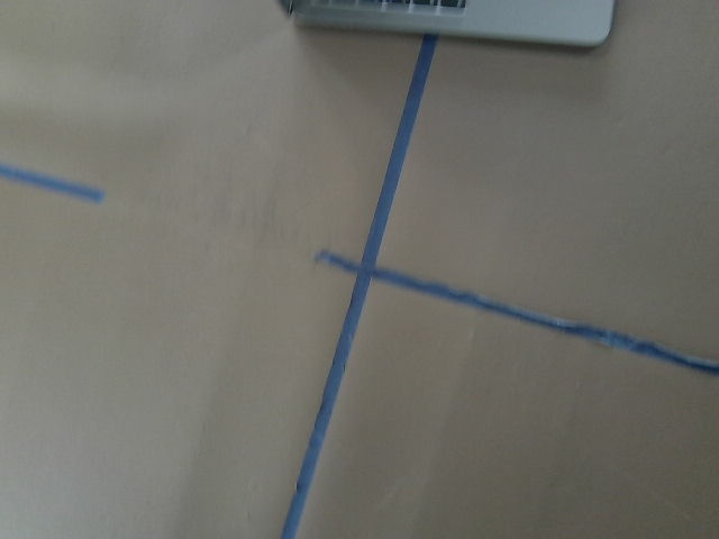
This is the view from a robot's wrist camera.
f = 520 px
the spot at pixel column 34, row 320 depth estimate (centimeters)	40.7
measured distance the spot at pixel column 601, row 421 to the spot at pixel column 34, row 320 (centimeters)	42.0
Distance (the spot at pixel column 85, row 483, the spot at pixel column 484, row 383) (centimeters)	30.6
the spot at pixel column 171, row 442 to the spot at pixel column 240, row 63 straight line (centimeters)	28.6
